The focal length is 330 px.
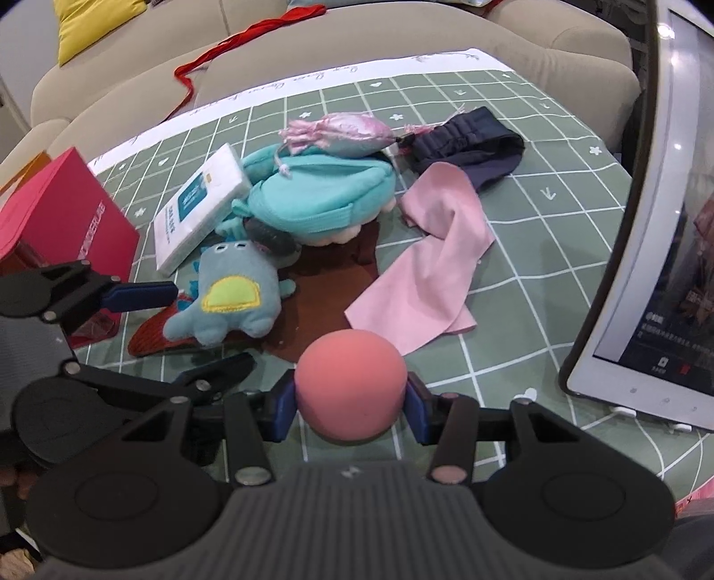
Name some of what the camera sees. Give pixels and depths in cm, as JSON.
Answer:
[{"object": "pink ball", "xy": [351, 386], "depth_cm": 12.5}]

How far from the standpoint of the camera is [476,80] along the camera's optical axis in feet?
1.129

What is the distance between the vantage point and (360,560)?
4.0cm

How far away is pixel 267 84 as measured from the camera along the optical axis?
417mm

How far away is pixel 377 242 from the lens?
22.0 cm

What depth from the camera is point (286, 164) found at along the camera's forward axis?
0.707 ft

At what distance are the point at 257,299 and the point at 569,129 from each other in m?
0.350

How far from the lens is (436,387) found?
0.166 metres

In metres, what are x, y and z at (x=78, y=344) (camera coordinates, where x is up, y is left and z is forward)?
(-0.037, 0.233, 0.213)

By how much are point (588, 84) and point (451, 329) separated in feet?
2.348

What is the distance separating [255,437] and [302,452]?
3.64 inches

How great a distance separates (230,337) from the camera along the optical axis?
0.193m

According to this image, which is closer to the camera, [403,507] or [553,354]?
[403,507]

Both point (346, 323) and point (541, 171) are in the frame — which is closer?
point (346, 323)

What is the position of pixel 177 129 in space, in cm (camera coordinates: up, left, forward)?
(24.7, 25.2, 39.0)

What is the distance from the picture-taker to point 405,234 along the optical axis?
0.220m

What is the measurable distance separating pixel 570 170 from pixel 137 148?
0.559 m

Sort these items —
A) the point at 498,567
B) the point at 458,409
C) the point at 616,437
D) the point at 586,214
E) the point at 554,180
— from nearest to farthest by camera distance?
1. the point at 498,567
2. the point at 458,409
3. the point at 616,437
4. the point at 586,214
5. the point at 554,180
